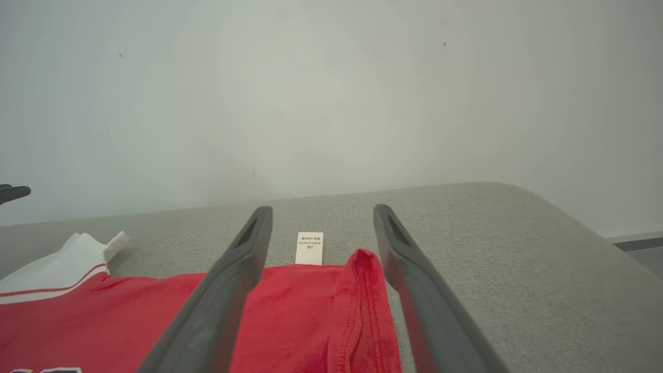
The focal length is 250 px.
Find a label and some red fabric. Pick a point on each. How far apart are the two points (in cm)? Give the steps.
Label: at (309, 239), depth: about 25.0 cm
Red fabric: at (316, 328), depth: about 18.6 cm
Gap in the image plane: about 5.9 cm
Depth gap = 25.0 - 18.6 = 6.4 cm
Total distance = sqrt(gap in the image plane^2 + depth gap^2) = sqrt(5.9^2 + 6.4^2) = 8.7 cm
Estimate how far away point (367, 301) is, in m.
0.198
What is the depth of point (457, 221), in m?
0.303
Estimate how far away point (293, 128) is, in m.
0.491
